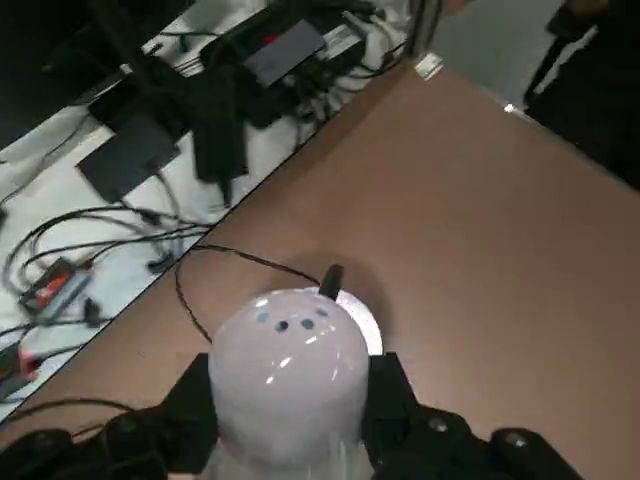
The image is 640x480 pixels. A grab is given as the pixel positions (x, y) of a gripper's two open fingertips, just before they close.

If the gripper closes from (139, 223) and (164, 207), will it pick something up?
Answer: Yes

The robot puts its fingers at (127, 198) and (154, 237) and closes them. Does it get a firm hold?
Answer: No

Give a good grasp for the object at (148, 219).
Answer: [[138, 224], [151, 206]]

